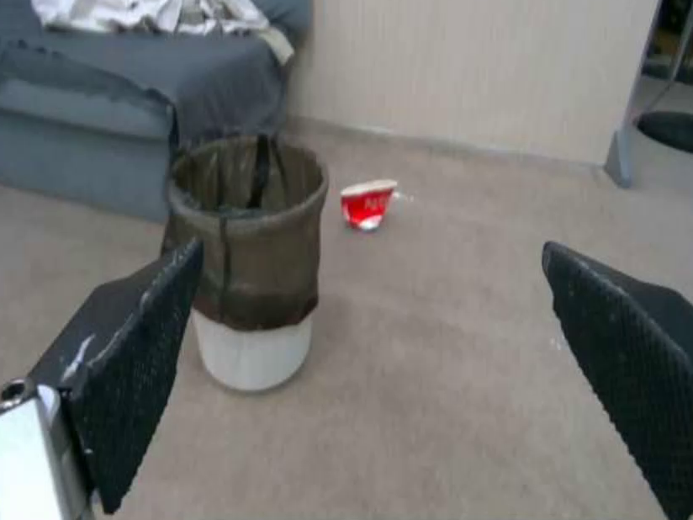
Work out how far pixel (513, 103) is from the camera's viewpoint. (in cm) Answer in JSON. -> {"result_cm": 143.3}
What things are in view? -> A lined trash can, a crumpled cup, a sofa with cloth on it, a partition panel and gripper fingers
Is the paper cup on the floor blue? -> No, the cup on the floor is red and white.
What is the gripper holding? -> Nothing
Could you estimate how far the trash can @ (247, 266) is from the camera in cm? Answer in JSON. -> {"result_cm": 53.2}
